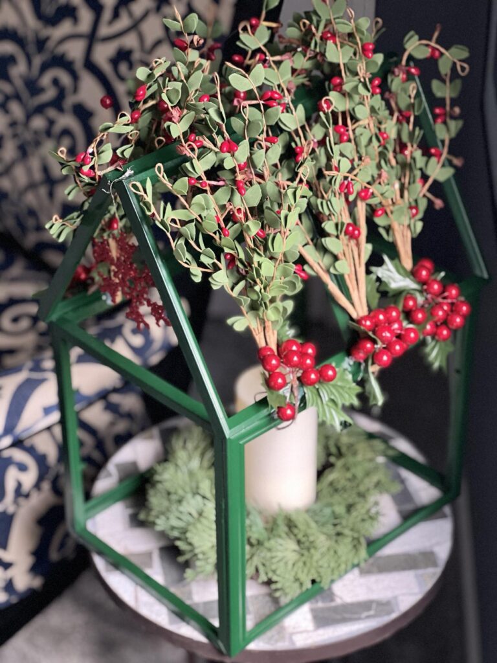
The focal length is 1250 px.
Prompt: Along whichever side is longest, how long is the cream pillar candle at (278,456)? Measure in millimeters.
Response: 150 mm

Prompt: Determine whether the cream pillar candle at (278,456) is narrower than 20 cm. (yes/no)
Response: Yes

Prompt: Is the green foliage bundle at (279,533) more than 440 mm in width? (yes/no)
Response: No

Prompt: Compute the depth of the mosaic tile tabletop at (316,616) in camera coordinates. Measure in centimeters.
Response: 122.5 cm

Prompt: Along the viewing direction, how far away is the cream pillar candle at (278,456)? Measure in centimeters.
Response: 125.0 cm

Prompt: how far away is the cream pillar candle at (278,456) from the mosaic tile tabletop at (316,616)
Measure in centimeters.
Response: 16.1 cm

